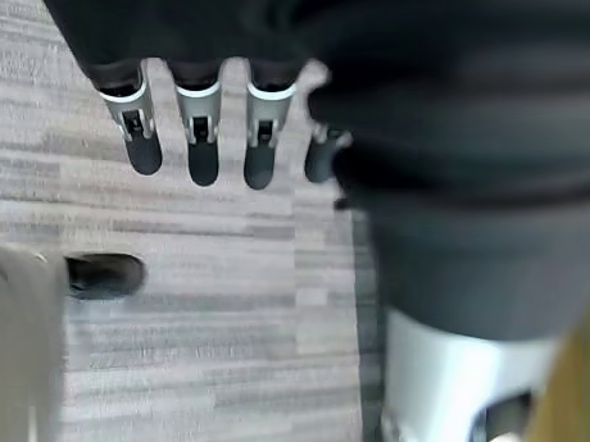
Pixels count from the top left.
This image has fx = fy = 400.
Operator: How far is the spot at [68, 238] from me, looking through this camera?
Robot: Approx. 0.553m.
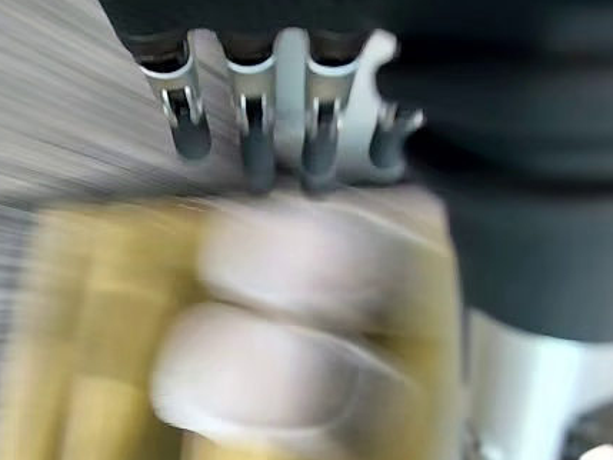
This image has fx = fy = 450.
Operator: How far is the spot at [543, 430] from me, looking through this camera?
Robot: Approx. 0.078m.
